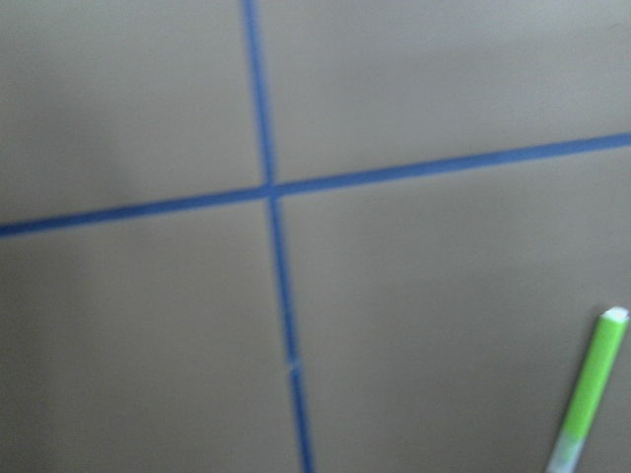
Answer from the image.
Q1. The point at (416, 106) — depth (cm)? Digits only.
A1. 33.7

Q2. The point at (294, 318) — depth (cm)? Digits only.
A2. 35.3

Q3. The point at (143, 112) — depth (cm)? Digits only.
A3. 34.5

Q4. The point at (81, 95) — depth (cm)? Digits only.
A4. 34.6

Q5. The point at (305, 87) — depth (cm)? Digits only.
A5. 33.9

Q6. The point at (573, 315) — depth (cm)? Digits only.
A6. 34.5

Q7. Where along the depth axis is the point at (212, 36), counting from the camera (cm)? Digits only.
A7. 33.8

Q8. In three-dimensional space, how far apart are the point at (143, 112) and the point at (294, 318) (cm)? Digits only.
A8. 19.3

